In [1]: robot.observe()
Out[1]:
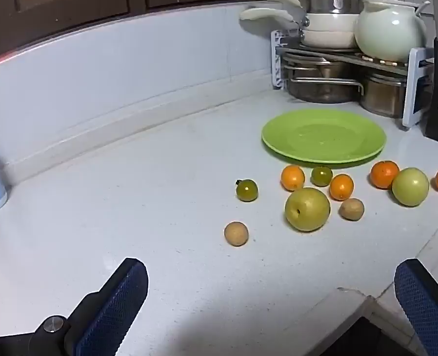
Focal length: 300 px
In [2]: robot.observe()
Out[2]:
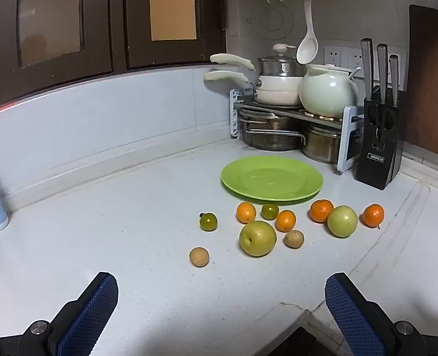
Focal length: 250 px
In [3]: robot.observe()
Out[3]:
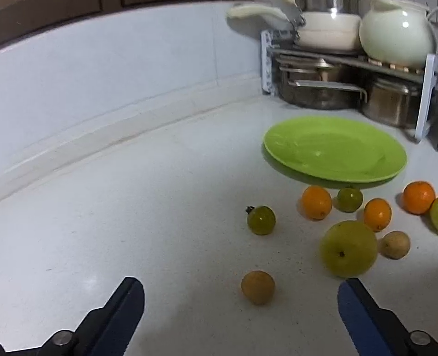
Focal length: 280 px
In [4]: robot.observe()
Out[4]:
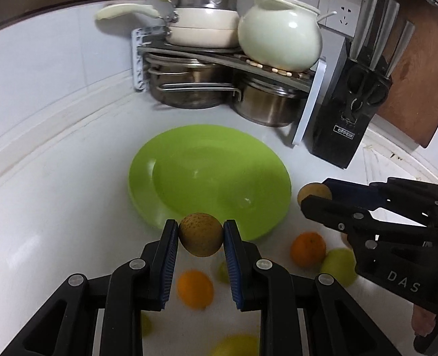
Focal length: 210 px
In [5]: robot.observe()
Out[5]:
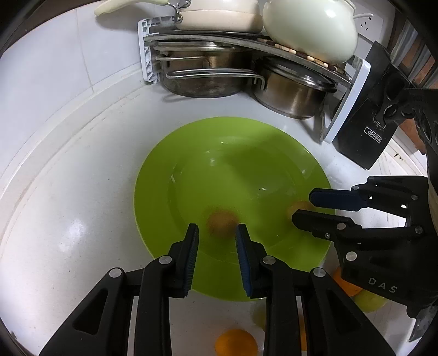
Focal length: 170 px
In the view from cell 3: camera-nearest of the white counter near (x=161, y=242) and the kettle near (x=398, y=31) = The white counter
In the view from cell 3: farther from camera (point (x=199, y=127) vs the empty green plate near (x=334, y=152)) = Point (x=199, y=127)
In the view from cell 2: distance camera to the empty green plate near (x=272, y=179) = 54.4 cm
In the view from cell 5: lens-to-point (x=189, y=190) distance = 17.3 cm
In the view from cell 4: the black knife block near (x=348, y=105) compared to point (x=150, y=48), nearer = The black knife block near (x=348, y=105)
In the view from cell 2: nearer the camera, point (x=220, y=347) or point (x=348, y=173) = Point (x=220, y=347)
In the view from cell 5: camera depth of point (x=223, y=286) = 11.5 cm
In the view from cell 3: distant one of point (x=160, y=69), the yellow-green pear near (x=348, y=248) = Point (x=160, y=69)
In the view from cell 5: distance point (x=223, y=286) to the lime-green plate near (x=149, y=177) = 12.4 cm
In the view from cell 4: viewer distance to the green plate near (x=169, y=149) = 30.5 cm
